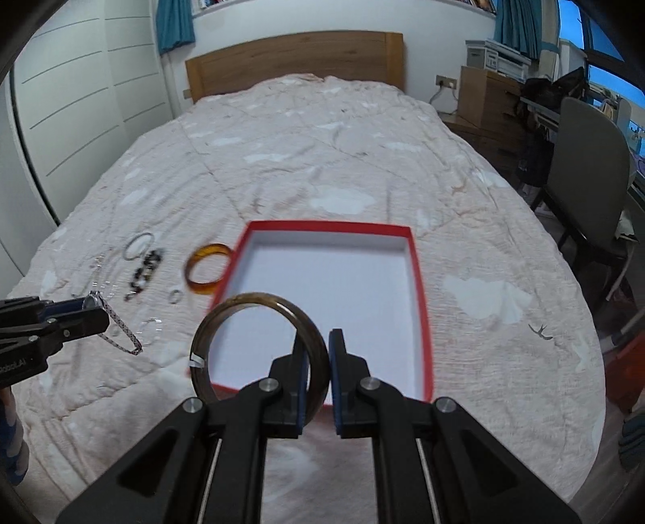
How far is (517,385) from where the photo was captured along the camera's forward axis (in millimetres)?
164

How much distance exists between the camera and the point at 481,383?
0.177 m

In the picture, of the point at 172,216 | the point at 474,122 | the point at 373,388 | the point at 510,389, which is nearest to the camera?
the point at 373,388

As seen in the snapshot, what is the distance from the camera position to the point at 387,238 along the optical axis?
11.49 inches

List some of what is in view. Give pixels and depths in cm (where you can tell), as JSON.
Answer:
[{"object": "grey chair", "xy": [589, 169]}, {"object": "pink quilted bed", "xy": [323, 133], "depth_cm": 65.0}, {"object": "wooden headboard", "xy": [294, 61], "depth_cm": 119.9}, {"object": "dark olive bangle", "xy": [226, 315]}, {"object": "red box", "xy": [419, 290], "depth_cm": 22.7}]

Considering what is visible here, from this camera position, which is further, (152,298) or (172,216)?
(172,216)

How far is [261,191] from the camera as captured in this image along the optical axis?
0.422 m

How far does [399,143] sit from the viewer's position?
0.588 meters

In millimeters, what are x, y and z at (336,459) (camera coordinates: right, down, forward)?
(14, 149, 155)

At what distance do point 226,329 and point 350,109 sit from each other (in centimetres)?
94.9

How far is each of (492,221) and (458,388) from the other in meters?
0.273

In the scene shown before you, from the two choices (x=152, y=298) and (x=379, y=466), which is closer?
(x=379, y=466)

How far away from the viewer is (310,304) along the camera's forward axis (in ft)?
0.867

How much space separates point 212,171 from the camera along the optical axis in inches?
20.45

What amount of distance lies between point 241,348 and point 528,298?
33.9 centimetres

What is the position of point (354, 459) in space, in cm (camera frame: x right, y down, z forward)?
(2.9, 14.9, 15.4)

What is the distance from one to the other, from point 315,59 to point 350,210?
154.2cm

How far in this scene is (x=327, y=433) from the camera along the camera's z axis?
171 mm
